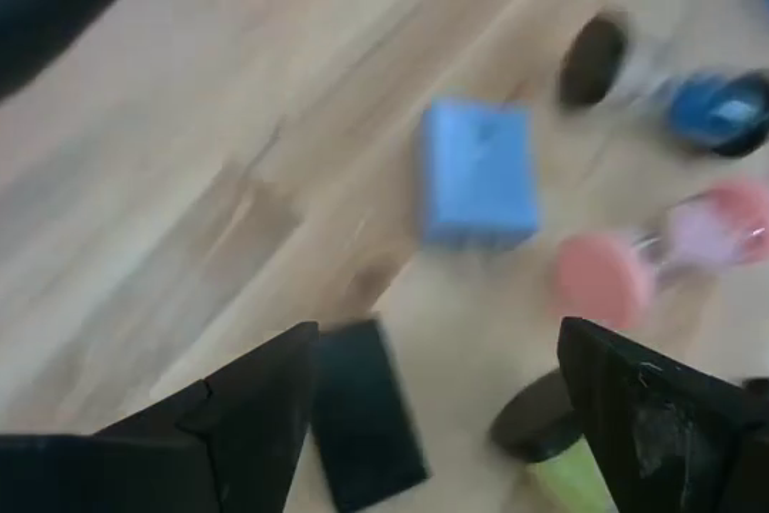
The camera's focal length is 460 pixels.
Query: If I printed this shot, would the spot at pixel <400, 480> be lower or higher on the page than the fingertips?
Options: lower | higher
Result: lower
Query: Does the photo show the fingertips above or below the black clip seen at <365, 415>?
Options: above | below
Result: above
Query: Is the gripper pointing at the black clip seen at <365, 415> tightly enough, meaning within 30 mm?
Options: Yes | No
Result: No
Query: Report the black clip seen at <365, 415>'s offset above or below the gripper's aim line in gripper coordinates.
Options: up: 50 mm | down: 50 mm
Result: down: 50 mm
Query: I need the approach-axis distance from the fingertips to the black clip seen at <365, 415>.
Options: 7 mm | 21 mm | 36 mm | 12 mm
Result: 36 mm
